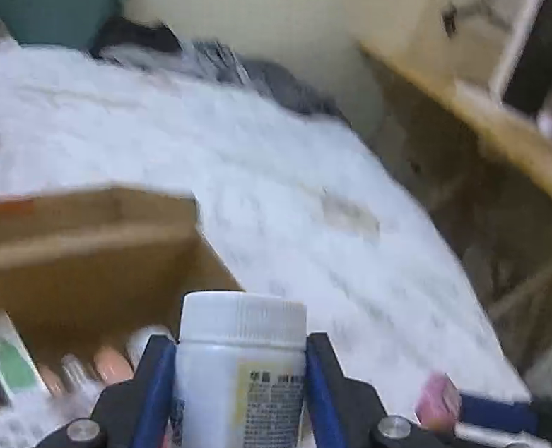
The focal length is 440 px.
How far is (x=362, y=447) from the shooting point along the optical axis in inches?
2.92

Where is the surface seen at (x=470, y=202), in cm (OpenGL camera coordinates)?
(62.7, 6.9, -130.6)

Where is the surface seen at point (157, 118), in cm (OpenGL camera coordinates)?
(-21.2, 19.2, -75.6)

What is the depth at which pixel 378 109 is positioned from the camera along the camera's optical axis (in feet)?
4.152

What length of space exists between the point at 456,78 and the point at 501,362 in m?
0.997

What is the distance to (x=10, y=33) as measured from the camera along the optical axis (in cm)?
85.4

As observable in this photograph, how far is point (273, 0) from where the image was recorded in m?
1.042

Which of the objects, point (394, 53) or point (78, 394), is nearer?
point (78, 394)

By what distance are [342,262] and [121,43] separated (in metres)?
0.743

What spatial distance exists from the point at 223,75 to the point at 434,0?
67.0 centimetres

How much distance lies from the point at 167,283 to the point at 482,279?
124.6cm

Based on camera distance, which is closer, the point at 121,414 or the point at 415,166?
the point at 121,414

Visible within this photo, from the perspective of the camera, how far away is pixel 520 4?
109.4 centimetres

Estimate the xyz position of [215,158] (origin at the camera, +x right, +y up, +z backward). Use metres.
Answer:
(-0.096, 0.105, -0.688)

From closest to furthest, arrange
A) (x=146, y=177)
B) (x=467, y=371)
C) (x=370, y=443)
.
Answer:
(x=370, y=443)
(x=467, y=371)
(x=146, y=177)

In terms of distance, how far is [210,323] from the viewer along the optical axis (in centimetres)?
10.7

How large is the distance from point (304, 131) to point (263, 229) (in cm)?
41.1

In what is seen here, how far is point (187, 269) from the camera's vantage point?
0.363 m

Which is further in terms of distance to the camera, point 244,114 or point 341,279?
point 244,114

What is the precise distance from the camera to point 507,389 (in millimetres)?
440

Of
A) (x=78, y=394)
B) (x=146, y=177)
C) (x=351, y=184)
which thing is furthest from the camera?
(x=351, y=184)

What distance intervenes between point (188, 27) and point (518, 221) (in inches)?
45.07

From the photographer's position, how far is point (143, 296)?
351 mm
